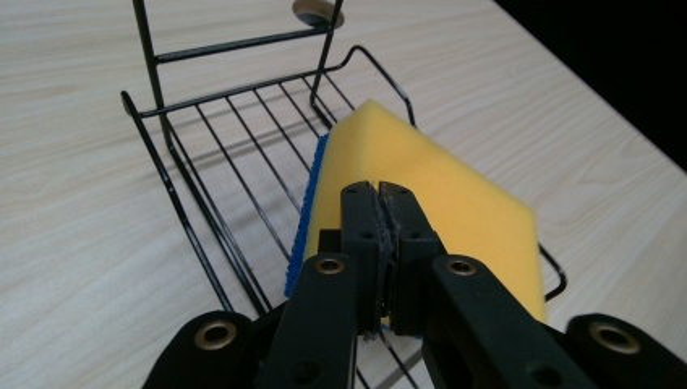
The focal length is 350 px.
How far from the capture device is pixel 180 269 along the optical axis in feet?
0.598

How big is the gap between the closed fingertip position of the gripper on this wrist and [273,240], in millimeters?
106

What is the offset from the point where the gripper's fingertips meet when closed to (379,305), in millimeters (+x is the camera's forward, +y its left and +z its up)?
(-29, 1, -19)

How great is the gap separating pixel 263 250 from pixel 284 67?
0.513ft

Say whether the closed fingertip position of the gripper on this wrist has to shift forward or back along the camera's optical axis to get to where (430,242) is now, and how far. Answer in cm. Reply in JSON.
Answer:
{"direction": "back", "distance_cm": 3.4}

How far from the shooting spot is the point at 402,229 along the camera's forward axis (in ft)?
0.279

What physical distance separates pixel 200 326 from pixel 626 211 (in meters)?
0.365

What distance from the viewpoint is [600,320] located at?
0.198 feet

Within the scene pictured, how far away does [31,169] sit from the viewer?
18.8 cm

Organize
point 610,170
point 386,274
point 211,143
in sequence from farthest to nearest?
point 610,170, point 211,143, point 386,274

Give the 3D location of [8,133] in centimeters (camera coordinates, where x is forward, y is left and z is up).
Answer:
(19.4, 18.6, 3.4)

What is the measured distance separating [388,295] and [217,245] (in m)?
0.135

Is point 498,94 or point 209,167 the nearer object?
point 209,167

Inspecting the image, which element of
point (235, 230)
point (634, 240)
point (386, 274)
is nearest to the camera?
point (386, 274)

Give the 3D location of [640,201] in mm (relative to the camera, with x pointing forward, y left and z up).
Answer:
(317, -270, -6)

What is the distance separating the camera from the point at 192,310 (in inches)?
6.85

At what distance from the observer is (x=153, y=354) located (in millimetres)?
161

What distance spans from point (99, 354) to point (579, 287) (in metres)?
0.290

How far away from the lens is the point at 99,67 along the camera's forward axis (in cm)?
23.3

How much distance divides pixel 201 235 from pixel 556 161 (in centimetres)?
29.9

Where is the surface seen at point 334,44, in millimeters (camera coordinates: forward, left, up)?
(313, 8, 134)

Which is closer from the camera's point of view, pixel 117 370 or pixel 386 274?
pixel 386 274

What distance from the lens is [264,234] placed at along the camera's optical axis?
0.205 metres

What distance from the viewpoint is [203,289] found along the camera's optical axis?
0.181 m

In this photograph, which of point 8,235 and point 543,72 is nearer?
point 8,235

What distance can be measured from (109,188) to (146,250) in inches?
1.71

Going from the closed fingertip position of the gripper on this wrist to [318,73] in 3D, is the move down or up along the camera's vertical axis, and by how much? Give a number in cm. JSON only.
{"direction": "up", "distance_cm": 9.1}
